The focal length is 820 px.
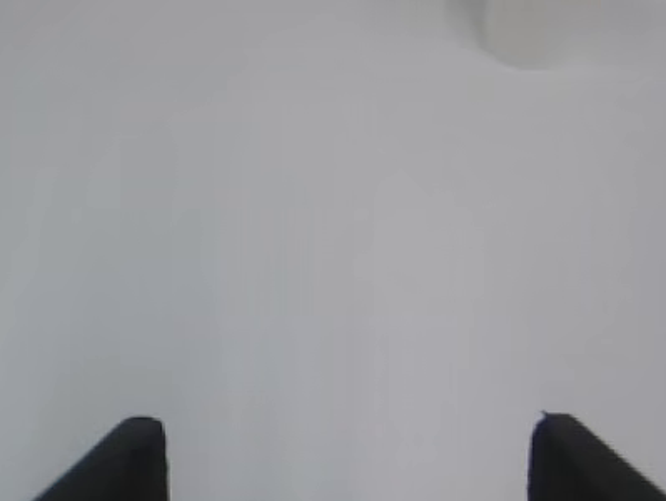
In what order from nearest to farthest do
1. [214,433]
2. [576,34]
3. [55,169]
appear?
[214,433] → [55,169] → [576,34]

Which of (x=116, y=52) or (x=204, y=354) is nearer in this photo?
(x=204, y=354)

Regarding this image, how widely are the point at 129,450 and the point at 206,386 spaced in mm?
278

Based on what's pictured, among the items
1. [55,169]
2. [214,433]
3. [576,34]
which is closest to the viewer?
[214,433]

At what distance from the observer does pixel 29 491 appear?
34.7cm

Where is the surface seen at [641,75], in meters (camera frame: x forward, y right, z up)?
(0.518, 0.193, 0.109)

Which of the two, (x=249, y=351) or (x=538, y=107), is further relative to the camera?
(x=538, y=107)

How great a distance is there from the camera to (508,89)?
50.4 centimetres

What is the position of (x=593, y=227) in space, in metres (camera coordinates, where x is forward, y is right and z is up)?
(0.447, 0.142, 0.012)

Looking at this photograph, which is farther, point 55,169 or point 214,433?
point 55,169

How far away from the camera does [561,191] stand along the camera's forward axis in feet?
1.51

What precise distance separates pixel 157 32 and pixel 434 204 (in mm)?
205

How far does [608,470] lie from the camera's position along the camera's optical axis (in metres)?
0.10

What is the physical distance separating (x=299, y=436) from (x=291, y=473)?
1.7 centimetres

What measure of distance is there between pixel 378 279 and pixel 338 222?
0.132 feet

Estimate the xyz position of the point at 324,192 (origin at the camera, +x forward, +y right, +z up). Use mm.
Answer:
(448, -5, 31)

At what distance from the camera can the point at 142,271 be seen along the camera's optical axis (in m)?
0.41

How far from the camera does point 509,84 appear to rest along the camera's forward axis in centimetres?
50.6

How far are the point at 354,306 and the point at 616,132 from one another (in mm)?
201

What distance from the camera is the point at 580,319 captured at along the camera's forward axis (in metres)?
0.41

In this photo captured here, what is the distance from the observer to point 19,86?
1.558 feet

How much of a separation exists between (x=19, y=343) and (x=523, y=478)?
0.24 meters

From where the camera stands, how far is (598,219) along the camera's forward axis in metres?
0.45
